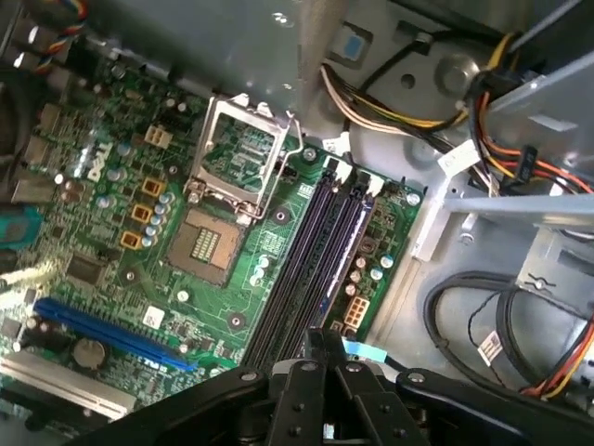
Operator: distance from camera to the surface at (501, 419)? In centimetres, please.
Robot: Roughly 8.5 cm.
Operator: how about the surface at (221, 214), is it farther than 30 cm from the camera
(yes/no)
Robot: no
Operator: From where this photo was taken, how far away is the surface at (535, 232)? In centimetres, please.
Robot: 21.2 cm.
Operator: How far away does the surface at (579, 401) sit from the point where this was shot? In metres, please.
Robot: Somewhere near 0.238 m.
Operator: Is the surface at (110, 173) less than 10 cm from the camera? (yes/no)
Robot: no
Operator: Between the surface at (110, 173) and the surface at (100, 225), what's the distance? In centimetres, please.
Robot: About 3.6 cm.
